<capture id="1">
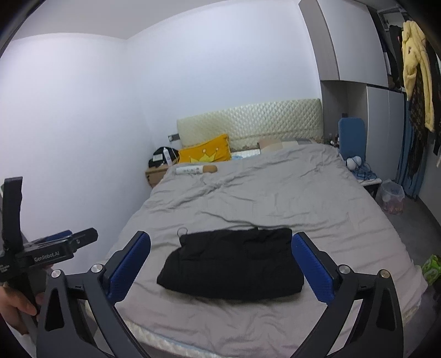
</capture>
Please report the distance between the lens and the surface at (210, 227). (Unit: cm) 95.2cm.
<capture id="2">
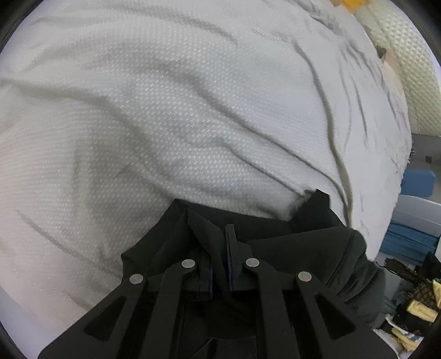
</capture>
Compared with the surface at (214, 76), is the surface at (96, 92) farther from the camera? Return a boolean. False
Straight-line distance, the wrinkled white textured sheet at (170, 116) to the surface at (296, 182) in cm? 20.2cm.
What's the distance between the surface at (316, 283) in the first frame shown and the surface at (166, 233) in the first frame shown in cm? 97.1cm.
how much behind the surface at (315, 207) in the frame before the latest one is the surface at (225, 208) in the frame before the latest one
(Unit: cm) 20.7cm.
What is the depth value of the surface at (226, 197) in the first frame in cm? 118.7cm.
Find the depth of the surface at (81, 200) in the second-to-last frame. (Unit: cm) 106.8cm.
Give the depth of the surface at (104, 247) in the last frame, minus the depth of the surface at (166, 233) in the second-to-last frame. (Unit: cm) -76.6cm.
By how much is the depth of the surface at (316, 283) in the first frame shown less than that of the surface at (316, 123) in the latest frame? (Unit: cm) 17.6cm.
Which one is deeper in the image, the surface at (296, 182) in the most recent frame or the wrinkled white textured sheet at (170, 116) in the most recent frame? The surface at (296, 182) in the most recent frame.
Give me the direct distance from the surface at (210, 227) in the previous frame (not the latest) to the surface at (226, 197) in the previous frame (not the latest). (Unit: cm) 29.9cm.
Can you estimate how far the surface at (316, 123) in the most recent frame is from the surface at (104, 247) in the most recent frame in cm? 36.9cm.
